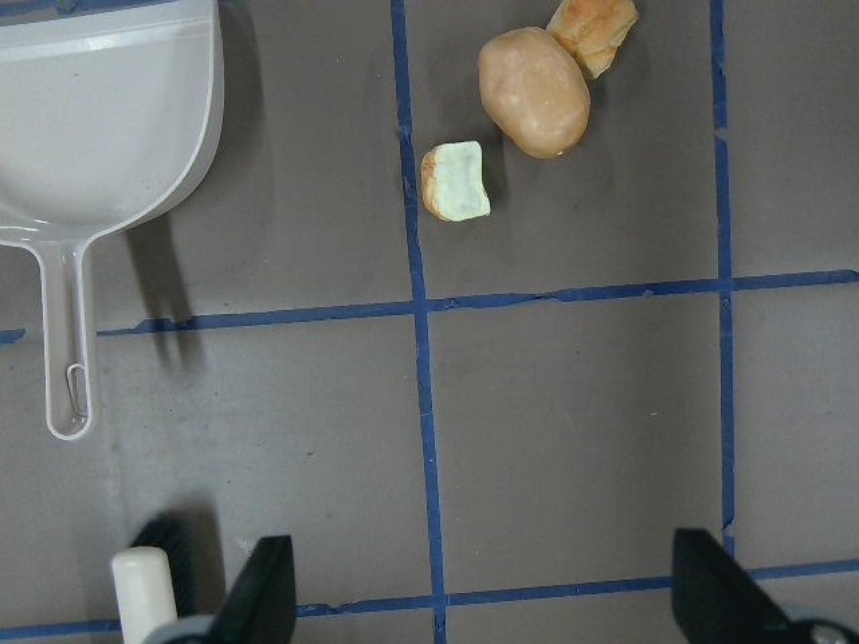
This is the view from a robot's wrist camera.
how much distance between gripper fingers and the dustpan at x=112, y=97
Around 17.4 inches, I'd say.
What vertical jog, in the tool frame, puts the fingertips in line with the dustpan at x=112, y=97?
Shift 7.4 inches up.
